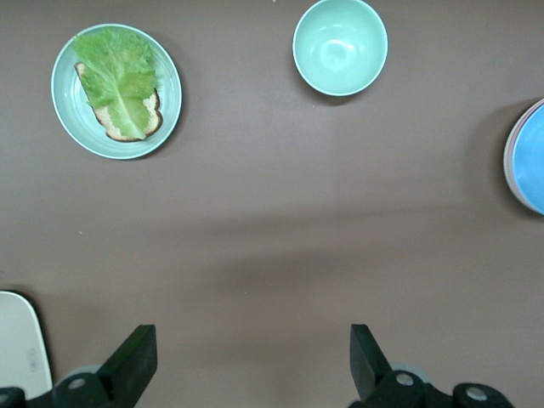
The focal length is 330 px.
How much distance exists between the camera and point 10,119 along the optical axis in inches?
20.94

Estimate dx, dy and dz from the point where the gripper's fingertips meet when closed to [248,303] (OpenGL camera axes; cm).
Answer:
(-3.5, -10.5, -41.4)

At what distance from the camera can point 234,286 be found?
22.58 inches

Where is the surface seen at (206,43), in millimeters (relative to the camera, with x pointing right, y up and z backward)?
(-106, 257, -512)

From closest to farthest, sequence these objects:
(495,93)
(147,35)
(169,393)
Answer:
(147,35), (495,93), (169,393)

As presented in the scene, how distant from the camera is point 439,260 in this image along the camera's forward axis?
0.565 meters

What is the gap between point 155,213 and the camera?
1.821 feet

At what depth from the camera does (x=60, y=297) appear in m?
0.580

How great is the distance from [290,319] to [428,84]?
45.4cm

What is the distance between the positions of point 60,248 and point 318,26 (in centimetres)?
55.8

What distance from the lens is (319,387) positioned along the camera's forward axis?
1.979ft

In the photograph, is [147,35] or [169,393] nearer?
[147,35]

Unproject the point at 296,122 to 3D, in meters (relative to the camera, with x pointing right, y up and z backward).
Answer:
(0.035, 0.137, -0.531)

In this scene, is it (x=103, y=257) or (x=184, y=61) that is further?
(x=103, y=257)

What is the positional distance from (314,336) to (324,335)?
0.055 ft

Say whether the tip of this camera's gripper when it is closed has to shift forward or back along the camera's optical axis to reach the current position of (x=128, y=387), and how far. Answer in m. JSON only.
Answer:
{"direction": "back", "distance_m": 0.042}

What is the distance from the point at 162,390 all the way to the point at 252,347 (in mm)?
190

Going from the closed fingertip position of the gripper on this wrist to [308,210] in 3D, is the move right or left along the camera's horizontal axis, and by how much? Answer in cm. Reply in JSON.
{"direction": "right", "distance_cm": 6.6}

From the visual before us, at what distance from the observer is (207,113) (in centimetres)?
52.9

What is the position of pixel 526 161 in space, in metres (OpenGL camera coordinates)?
(0.398, 0.073, -0.516)

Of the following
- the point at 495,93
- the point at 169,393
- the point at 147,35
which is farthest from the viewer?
the point at 169,393

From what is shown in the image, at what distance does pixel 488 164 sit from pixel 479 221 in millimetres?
96

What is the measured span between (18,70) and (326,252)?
57.9cm

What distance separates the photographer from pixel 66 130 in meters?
0.535

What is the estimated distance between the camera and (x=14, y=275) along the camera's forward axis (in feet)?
1.884

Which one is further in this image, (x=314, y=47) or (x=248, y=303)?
(x=248, y=303)

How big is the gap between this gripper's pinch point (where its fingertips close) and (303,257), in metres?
0.405
